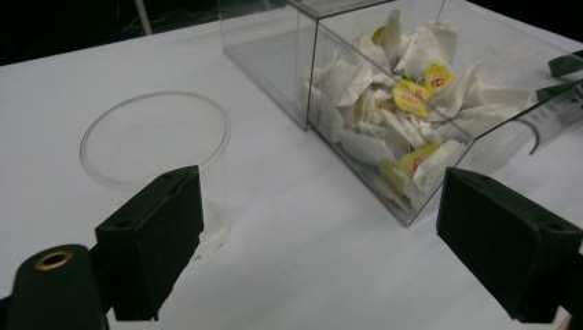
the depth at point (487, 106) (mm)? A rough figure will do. 224
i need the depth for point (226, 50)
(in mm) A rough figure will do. 379
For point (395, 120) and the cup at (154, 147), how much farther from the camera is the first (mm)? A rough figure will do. 39
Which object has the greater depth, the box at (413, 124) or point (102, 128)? box at (413, 124)
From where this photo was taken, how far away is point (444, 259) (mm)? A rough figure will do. 212
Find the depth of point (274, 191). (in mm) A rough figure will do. 245
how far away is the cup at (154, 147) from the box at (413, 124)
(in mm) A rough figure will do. 168
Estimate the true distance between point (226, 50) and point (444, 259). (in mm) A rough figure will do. 333
